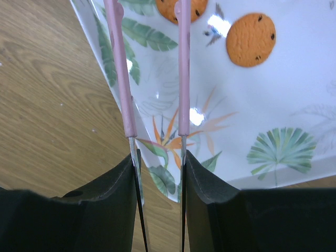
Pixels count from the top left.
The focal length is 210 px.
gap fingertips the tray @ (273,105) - 12.7 cm
